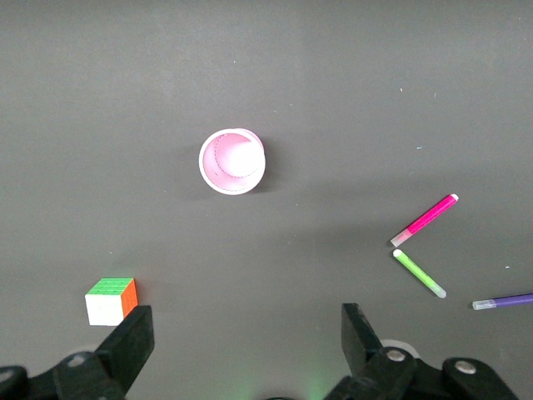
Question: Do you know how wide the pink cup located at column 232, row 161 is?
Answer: 89 mm.

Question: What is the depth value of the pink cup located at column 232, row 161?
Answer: 530 mm.

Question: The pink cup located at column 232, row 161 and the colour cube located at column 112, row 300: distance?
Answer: 310 mm.

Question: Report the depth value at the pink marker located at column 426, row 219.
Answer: 552 mm.

